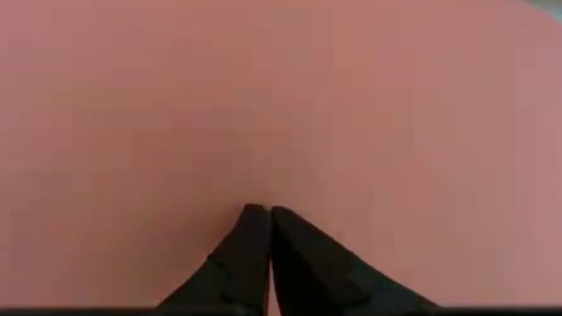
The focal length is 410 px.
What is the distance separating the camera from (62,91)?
0.288 ft

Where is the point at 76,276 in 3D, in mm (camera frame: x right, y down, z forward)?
(-49, 28, 92)

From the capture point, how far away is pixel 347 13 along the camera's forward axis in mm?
109

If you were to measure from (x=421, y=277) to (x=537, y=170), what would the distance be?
0.050 metres

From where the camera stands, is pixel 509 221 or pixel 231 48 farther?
pixel 509 221

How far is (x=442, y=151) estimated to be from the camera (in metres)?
0.122

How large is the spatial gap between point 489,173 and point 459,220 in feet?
0.055

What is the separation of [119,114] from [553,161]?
13.0 cm

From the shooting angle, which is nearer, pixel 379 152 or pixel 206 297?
pixel 206 297

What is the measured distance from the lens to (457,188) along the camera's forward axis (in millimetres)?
125

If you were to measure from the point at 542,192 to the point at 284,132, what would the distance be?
8.6 cm

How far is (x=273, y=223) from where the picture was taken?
0.311 feet

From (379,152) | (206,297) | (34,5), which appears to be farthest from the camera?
(379,152)

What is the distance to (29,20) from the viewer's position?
8.4cm

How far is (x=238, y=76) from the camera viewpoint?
0.331ft

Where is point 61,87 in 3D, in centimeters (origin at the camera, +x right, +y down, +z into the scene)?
(-5.0, -1.6, 8.8)

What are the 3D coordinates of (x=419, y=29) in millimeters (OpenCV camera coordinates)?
(38, -35, 117)

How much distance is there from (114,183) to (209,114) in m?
0.028

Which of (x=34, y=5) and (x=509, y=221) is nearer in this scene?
(x=34, y=5)

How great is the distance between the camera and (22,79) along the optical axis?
0.278 feet

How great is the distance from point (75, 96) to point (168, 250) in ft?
0.141

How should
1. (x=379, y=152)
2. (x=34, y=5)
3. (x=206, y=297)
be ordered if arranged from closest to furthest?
(x=206, y=297), (x=34, y=5), (x=379, y=152)

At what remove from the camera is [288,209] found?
10.6cm
